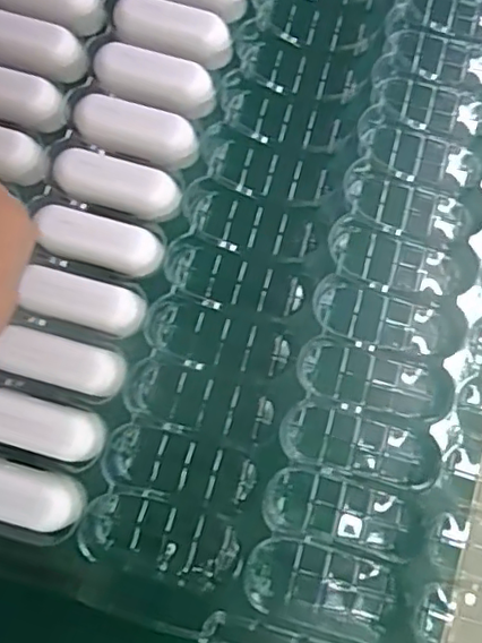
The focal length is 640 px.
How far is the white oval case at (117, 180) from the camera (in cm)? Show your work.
Edges: (53, 165), (180, 203)
Real size ≈ 6.8 cm
Size in the image = √((180 - 53)² + (203 - 165)²) = 133 px
Depth = focal length × real size / size in the image = 640 × 6.8 / 133 = 32.7 cm
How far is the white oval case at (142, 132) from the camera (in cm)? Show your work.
Edges: (73, 112), (198, 151)
Real size ≈ 6.7 cm
Size in the image = √((198 - 73)² + (151 - 112)²) = 131 px
Depth = focal length × real size / size in the image = 640 × 6.7 / 131 = 32.7 cm
